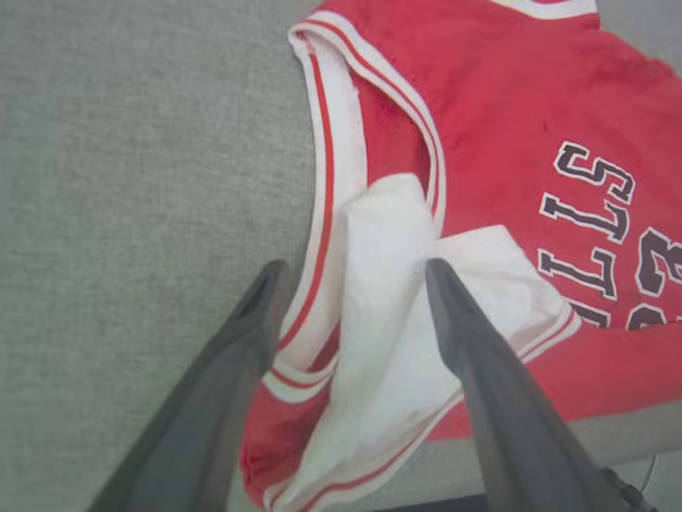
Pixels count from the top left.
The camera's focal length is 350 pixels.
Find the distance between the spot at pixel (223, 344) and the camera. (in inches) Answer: 3.1 in.
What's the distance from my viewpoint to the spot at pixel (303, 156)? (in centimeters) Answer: 15.4 cm.
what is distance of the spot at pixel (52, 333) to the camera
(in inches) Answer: 4.9 in.
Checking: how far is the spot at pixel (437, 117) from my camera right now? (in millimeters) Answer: 173 mm.
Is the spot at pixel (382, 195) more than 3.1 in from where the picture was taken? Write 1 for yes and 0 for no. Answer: 1
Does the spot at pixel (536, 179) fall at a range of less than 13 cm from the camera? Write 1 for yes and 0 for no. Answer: 0
